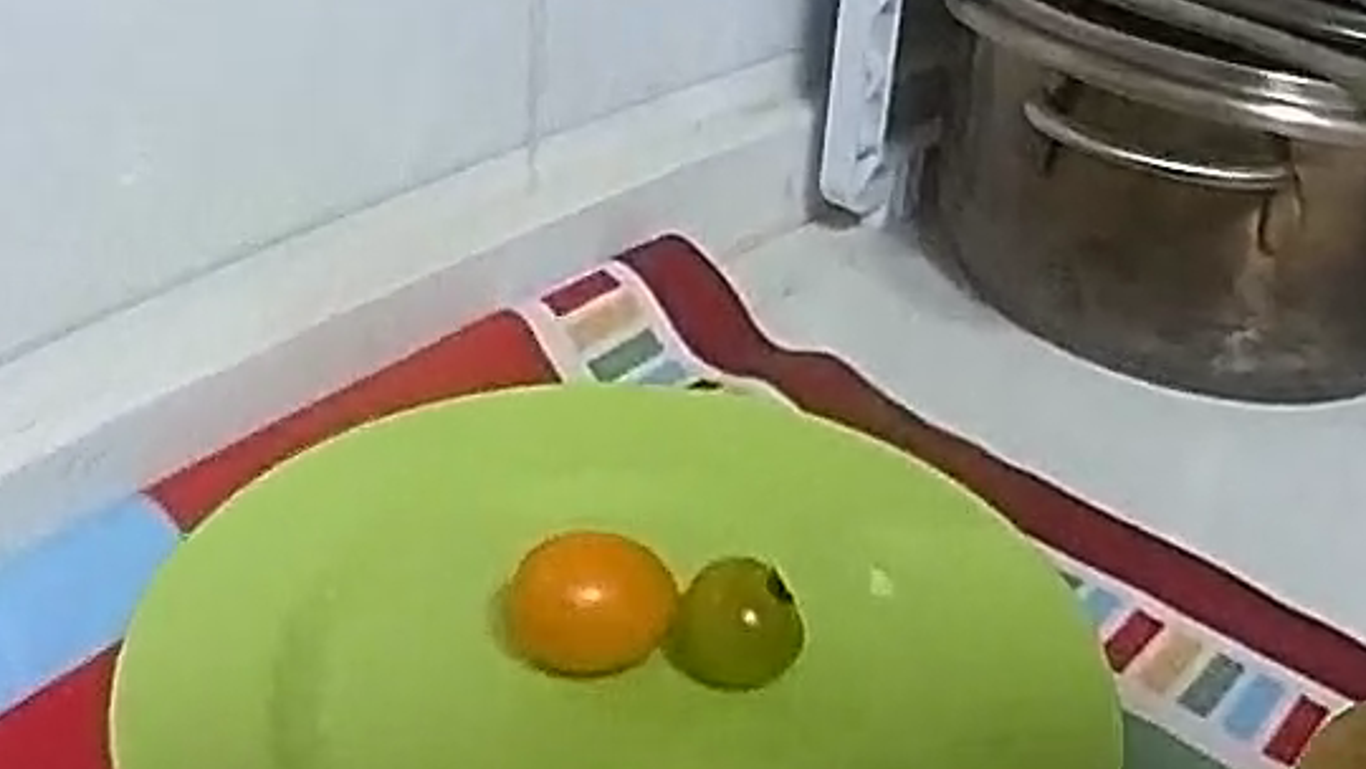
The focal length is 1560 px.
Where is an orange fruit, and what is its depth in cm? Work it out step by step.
Pixel: (583, 603)
Edge pixels: (502, 603), (676, 603)
Apparent size = 676 - 502 = 174 px
True size ~ 3.9 cm
Depth = focal length * true size / apparent size = 1560 * 3.9 / 174 = 35.0 cm
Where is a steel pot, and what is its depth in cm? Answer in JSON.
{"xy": [1187, 216], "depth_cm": 44.3}
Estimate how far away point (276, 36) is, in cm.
36.5
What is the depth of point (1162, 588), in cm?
40.2
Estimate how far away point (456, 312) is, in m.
0.437
